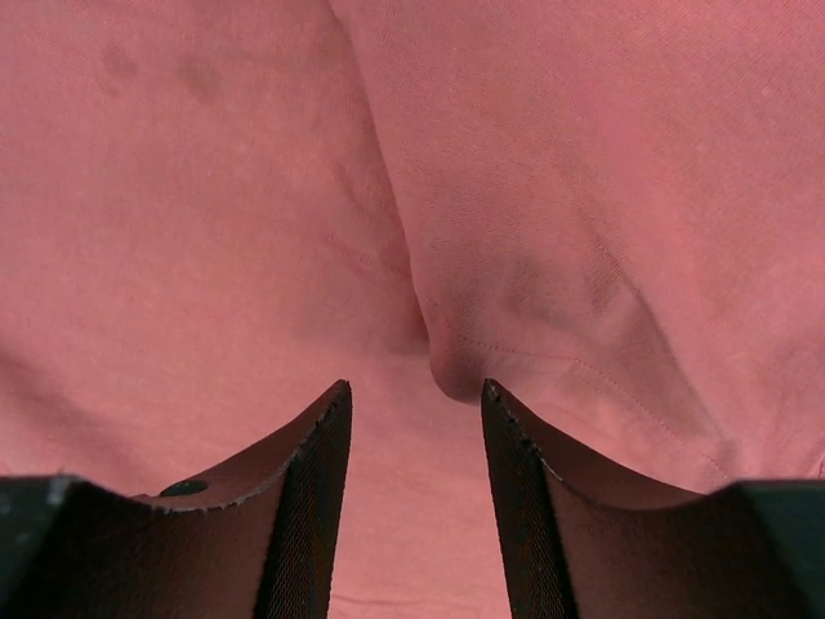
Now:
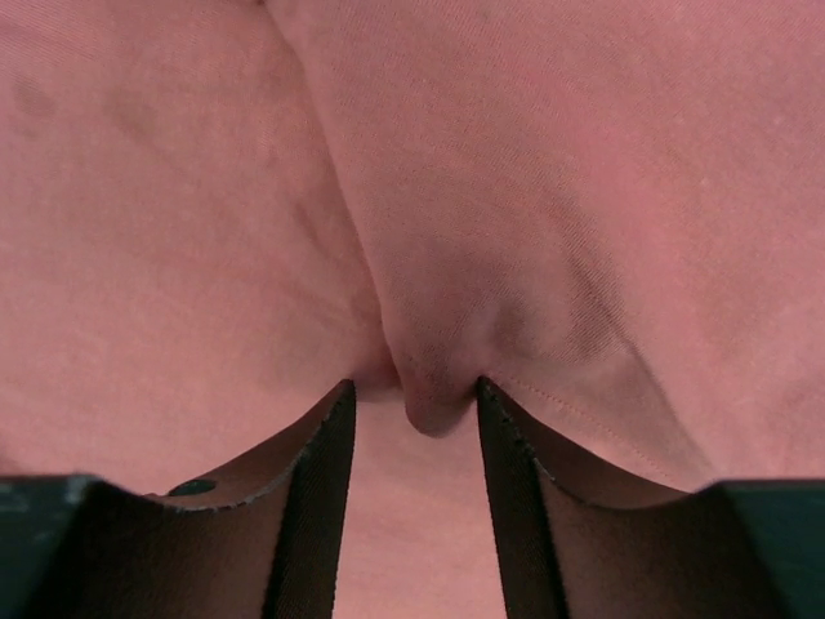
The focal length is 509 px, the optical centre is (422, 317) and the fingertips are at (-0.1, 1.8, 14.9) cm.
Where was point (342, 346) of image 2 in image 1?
[371, 295]
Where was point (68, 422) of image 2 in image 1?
[120, 363]
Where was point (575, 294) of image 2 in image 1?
[585, 247]
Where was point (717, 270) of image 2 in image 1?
[712, 229]
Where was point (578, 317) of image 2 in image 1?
[585, 271]
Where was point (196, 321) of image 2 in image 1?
[241, 269]
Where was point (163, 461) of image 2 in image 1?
[201, 406]
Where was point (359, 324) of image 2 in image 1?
[387, 274]
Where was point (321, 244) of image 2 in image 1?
[357, 200]
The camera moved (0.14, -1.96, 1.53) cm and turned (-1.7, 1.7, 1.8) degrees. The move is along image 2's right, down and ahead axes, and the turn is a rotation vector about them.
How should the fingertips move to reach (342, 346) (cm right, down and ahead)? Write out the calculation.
In image 1: (371, 295)
Lens distortion: small
Without the rotation = (371, 295) rotated by (1.7, -1.7, -1.8) degrees = (355, 282)
Parallax in y = 282 - 346 = -64 px
Pixels from centre = 282 - 317 = -35 px
Depth = (focal length * move down - pixels from centre * move ahead) / parallax = (509 * (-1.96) - (-35) * 1.53) / (-64) = (-997.64 - (-53.55)) / (-64) = -944.09 / (-64) = 14.8 cm
Right of the camera = (x - centre x) * depth / focal length = (342 - 422) * 14.8 / 509 = -2.3 cm
Down from the camera = (y - centre y) * depth / focal length = (346 - 317) * 14.8 / 509 = 0.8 cm
From the fingertips = (right, down, depth) - fingertips = (-2.3, 0.8, 14.8) - (-0.1, 1.8, 14.9) = (-2.2, -1.0, -0.1) cm
Between the fingers? maybe
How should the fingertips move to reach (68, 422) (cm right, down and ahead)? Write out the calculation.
In image 1: (120, 363)
Lens distortion: small
Without the rotation = (120, 363) rotated by (1.7, -1.7, -1.8) degrees = (101, 358)
Parallax in y = 358 - 422 = -64 px
Pixels from centre = 358 - 317 = 41 px
Depth = (focal length * move down - pixels from centre * move ahead) / parallax = (509 * (-1.96) - 41 * 1.53) / (-64) = (-997.64 - 62.73) / (-64) = -1060.37 / (-64) = 16.6 cm
Right of the camera ≈ -11.7 cm
Down from the camera ≈ 3.5 cm
From the fingertips = (right, down, depth) - fingertips = (-11.7, 3.5, 16.6) - (-0.1, 1.8, 14.9) = (-11.6, 1.7, 1.7) cm
Between the fingers? no
